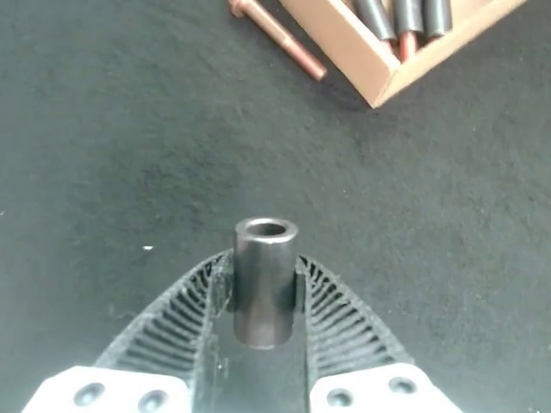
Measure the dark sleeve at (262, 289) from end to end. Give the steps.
Actual size ≈ 4.2 cm
Endpoints: (259, 349), (267, 217)
Apparent size = √((267 − 259)² + (349 − 217)²) = 132 px
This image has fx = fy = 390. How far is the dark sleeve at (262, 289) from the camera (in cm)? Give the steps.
Distance = focal length × actual size ÷ apparent size = 390 × 4.2 ÷ 132 = 12.4 cm
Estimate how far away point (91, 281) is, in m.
0.21
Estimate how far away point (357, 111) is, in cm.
24.6
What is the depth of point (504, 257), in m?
0.22
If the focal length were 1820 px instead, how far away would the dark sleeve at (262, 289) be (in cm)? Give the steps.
Distance = focal length × actual size ÷ apparent size = 1820 × 4.2 ÷ 132 = 57.9 cm
